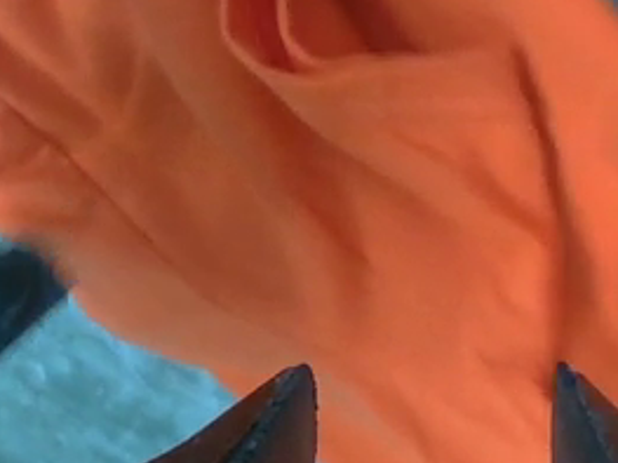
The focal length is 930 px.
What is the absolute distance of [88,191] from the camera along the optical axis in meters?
0.292

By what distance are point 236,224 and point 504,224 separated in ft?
0.272

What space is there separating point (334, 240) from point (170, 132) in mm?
64

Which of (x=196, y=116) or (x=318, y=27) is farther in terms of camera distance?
(x=196, y=116)

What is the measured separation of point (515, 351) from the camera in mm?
216

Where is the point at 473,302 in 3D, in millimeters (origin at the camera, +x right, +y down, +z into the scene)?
(40, 17, 221)

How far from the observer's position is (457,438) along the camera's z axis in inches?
9.14

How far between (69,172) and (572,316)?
160mm

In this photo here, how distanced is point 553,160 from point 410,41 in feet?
0.146

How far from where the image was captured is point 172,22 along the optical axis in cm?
23.3

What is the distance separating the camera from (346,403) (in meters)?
0.259

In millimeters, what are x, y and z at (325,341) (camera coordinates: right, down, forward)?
(5, 29, 247)

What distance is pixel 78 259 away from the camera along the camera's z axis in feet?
0.981

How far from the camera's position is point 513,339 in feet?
0.707

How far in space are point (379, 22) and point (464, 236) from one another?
54mm

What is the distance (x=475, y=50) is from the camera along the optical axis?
7.84 inches

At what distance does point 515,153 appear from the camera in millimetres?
201

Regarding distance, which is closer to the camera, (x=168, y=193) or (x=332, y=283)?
(x=332, y=283)

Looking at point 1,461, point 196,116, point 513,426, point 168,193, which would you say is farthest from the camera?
point 1,461

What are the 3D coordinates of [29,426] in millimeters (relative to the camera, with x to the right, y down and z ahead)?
(-116, 82, 408)

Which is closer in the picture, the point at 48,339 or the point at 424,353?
the point at 424,353

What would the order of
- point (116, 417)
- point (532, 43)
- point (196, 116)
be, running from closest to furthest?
1. point (532, 43)
2. point (196, 116)
3. point (116, 417)
